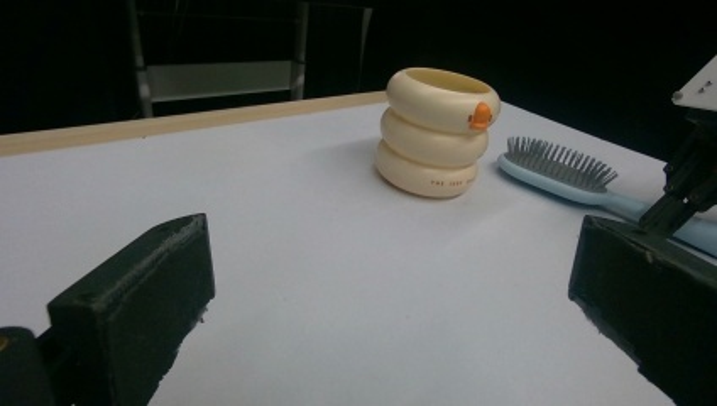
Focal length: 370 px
To reach the horizontal middle of the picture, the brush at x=548, y=164 must slide left.
Horizontal move in the image needed to bring the brush at x=548, y=164 to the cream holder at x=438, y=115: left.
